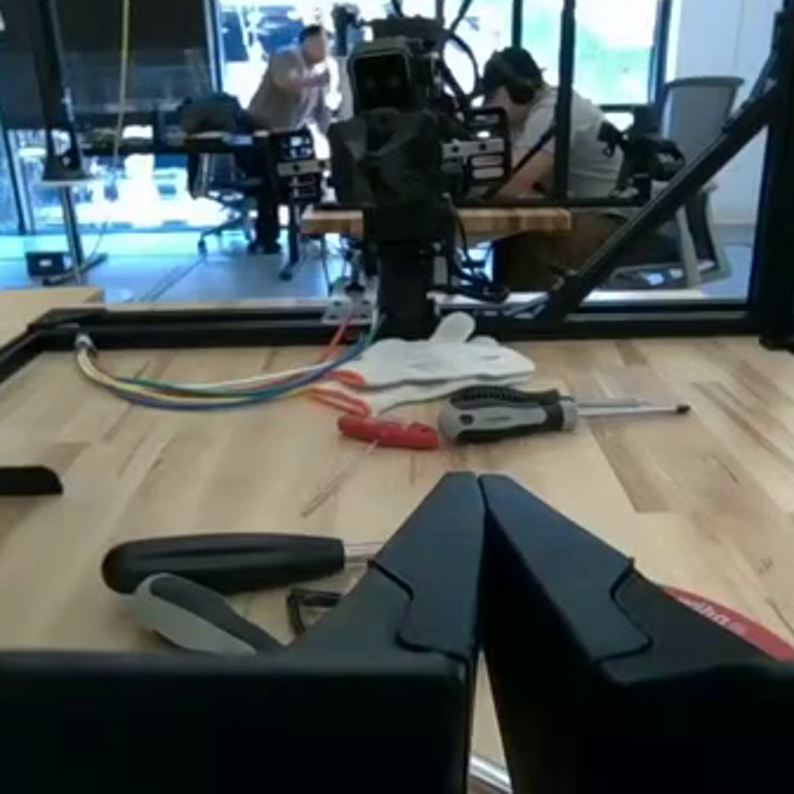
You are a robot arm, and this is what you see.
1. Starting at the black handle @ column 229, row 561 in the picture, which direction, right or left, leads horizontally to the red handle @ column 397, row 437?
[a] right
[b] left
[a] right
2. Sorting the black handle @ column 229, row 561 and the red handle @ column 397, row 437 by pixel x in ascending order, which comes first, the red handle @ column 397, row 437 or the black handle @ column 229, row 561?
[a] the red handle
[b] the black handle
[b] the black handle
